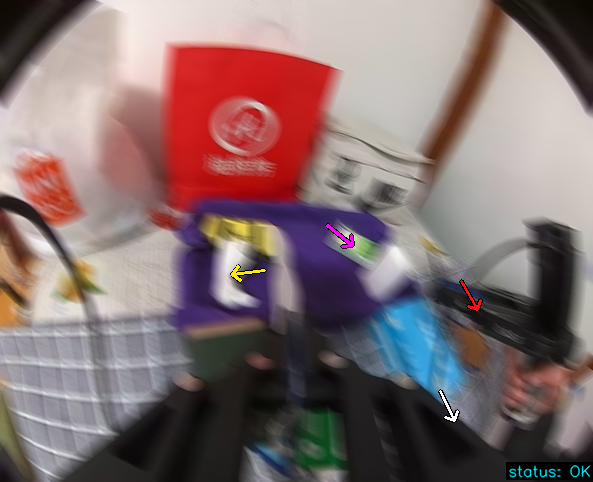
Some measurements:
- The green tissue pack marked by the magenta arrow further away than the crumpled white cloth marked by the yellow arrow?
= Yes.
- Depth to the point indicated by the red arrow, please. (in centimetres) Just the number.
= 14.7
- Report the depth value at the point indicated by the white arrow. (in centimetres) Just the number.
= 4.0
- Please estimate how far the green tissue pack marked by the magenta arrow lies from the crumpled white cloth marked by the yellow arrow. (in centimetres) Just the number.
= 20.6
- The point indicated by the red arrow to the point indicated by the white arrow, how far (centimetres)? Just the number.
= 15.6
